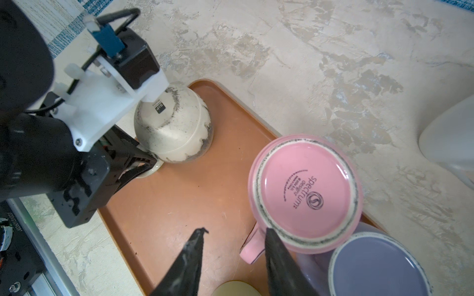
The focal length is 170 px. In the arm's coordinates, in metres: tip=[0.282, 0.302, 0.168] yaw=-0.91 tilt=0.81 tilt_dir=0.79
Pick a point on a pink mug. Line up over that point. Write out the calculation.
Pink mug: at (306, 196)
Spot straight below the gripper: (247, 221)
Gap right in the picture ≈ 0.053 m
Gap up in the picture ≈ 0.024 m
Picture right, in the arm's axes = (cos(yaw), sin(yaw)) = (cos(-0.91), sin(-0.91)) = (0.614, -0.790)
Picture up, in the arm's axes = (-sin(yaw), cos(yaw)) = (0.790, 0.614)
Move = gap right × picture right + gap up × picture up = 0.053 × (0.614, -0.790) + 0.024 × (0.790, 0.614) = (0.052, -0.027) m
Goal = tip + move = (0.282, 0.302) + (0.052, -0.027) = (0.334, 0.275) m
Distance to move = √(0.052² + (-0.027)²) = 0.059 m
Lined up before moving (within 0.02 m)? 0.059 ≥ 0.02, so no
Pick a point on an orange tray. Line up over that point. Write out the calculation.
Orange tray: at (193, 194)
Spot straight below the gripper: (247, 221)
Gap right in the picture ≈ -0.081 m
Gap up in the picture ≈ 0.035 m
Picture right, in the arm's axes = (cos(yaw), sin(yaw)) = (cos(-0.91), sin(-0.91)) = (0.614, -0.790)
Picture up, in the arm's axes = (-sin(yaw), cos(yaw)) = (0.790, 0.614)
Move = gap right × picture right + gap up × picture up = -0.081 × (0.614, -0.790) + 0.035 × (0.790, 0.614) = (-0.022, 0.085) m
Goal = tip + move = (0.282, 0.302) + (-0.022, 0.085) = (0.260, 0.387) m
Distance to move = √((-0.022)² + 0.085²) = 0.088 m
Lined up before moving (within 0.02 m)? 0.088 ≥ 0.02, so no
